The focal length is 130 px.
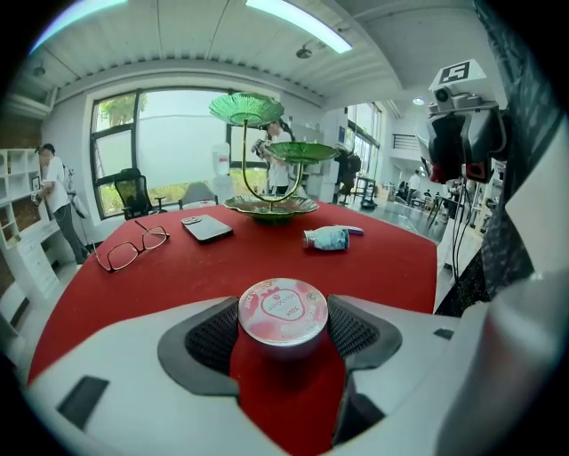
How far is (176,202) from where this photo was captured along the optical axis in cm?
222.6

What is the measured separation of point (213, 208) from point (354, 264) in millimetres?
466

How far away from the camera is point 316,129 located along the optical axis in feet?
7.855

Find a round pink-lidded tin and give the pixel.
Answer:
[283, 311]

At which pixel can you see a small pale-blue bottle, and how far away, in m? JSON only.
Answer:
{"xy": [328, 238], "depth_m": 0.223}

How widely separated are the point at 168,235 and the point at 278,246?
0.775ft

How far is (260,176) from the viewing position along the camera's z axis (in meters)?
2.988

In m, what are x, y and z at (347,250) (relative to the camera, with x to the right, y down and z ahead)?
(0.123, 0.039, 0.240)

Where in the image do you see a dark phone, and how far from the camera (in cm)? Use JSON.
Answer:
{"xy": [206, 229], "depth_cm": 27.0}

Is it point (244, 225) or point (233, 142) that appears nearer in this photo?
point (244, 225)

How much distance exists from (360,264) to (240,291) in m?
0.189

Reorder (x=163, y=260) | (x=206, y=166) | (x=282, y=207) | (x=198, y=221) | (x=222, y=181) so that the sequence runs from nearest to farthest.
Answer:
(x=163, y=260) < (x=198, y=221) < (x=282, y=207) < (x=222, y=181) < (x=206, y=166)

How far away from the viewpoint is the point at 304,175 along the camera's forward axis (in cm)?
273.7

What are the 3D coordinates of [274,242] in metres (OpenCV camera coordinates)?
(-0.016, 0.024, 0.258)

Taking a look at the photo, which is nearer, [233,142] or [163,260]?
[163,260]

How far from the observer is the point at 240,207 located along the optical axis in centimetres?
35.9

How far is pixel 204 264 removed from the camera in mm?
184

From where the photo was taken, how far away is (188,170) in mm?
2150

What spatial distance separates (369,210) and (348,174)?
3.472ft

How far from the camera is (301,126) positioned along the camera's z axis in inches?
85.72
